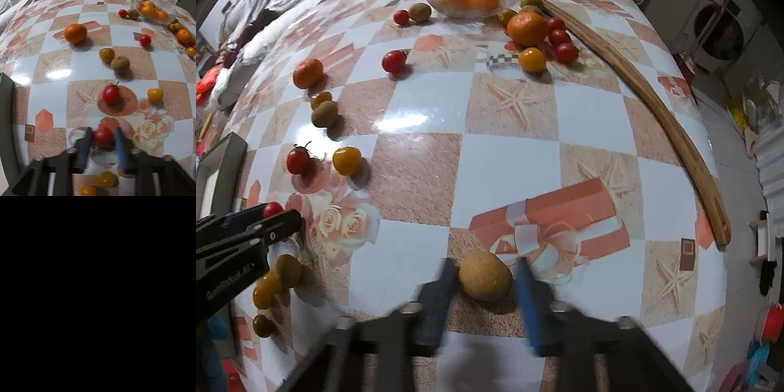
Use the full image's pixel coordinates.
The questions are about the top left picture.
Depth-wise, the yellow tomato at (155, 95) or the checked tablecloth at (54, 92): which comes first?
The yellow tomato sits closer.

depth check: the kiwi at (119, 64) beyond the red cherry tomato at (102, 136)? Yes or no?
Yes

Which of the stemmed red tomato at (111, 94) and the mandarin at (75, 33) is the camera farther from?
Looks like the mandarin.

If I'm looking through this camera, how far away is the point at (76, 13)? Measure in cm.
19.7 cm, roughly.

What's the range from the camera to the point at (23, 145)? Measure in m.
It's 0.121 m away.

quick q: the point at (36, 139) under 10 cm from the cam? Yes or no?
No

